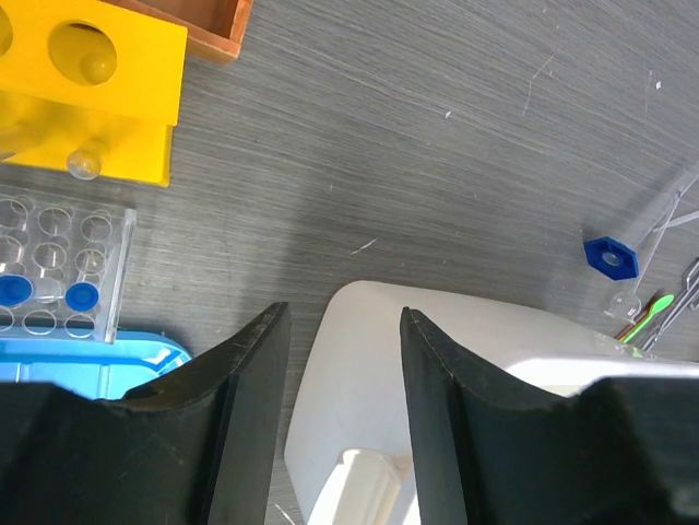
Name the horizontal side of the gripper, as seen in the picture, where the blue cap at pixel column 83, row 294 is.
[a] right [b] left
[b] left
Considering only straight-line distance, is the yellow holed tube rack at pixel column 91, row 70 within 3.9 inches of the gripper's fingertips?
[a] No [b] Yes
[a] No
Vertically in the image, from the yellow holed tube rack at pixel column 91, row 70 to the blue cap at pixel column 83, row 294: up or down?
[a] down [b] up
[a] down
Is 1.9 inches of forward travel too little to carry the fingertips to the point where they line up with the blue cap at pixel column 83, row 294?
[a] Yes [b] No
[b] No
